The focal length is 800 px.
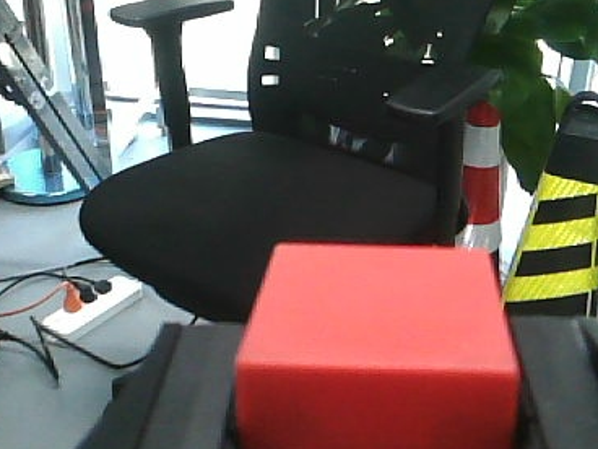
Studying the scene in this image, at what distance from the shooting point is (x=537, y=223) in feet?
4.55

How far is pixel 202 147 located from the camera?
4.762 feet

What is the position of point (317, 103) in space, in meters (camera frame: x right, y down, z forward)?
(0.035, -0.226, 1.484)

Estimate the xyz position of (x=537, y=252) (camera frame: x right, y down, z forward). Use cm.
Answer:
(42.3, 5.1, 140.5)

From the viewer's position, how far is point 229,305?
106.0cm

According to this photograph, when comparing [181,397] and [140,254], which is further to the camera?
[140,254]

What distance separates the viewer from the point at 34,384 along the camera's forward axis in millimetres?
1614

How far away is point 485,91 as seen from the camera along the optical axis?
107.1 cm

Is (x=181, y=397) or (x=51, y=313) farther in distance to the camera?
(x=51, y=313)

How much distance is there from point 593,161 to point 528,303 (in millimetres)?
302

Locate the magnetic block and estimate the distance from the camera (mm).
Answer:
[379, 410], 94 mm

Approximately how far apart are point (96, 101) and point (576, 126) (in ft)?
4.20

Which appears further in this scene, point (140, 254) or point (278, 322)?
point (140, 254)

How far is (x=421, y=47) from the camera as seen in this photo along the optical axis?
1.37 metres

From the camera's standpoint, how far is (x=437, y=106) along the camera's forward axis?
3.182ft

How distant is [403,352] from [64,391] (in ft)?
5.24

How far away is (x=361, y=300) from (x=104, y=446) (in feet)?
0.12

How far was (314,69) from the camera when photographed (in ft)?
4.81
